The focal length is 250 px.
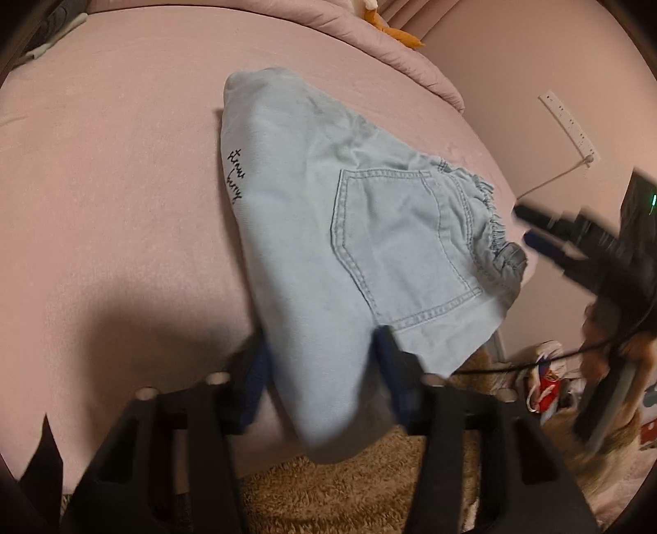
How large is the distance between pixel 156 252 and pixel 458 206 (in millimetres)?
243

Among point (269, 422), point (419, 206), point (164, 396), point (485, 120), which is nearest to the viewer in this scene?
point (164, 396)

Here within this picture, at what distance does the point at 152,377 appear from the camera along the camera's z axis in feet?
0.235

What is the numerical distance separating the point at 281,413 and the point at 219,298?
2.23 inches

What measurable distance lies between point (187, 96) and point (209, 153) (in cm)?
7.1

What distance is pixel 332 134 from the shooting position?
0.162m

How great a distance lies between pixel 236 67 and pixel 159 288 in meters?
0.222

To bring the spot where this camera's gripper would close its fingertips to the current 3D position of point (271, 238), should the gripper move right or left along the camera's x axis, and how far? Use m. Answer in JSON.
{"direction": "left", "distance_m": 0.026}

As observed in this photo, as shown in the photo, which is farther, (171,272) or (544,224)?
(544,224)

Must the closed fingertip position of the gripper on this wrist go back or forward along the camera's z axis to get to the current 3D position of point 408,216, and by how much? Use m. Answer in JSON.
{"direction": "forward", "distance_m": 0.050}

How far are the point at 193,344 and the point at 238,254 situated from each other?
0.047 m

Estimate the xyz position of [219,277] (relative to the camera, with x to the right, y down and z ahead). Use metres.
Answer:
(-0.049, 0.004, 0.102)

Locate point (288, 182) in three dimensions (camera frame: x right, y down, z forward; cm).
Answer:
(-2.1, -4.2, 11.8)

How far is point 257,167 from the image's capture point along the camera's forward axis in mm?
109

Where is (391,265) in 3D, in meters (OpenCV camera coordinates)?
(0.038, -0.002, 0.156)

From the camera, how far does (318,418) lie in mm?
93

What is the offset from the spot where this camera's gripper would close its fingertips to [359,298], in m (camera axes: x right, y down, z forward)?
(0.015, -0.019, 0.001)

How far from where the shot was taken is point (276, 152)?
0.115 m

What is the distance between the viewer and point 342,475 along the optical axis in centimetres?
13.9

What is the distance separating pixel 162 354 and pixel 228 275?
0.150 ft

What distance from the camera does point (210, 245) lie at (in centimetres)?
10.5

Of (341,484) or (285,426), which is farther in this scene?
(341,484)

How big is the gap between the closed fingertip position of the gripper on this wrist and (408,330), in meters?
0.048

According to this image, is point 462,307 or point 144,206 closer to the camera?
point 144,206

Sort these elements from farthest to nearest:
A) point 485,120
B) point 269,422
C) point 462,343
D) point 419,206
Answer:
1. point 485,120
2. point 419,206
3. point 462,343
4. point 269,422

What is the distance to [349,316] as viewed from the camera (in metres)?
0.118

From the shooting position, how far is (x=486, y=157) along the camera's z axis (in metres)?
0.591
